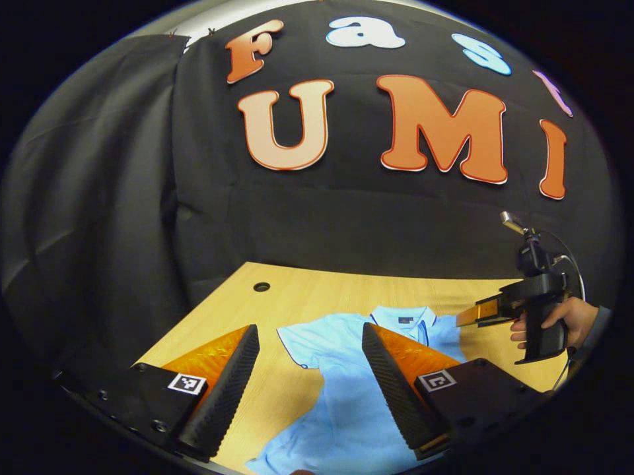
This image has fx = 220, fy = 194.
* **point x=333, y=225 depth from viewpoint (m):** 0.624
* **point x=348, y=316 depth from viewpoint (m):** 0.494
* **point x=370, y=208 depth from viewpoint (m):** 0.572
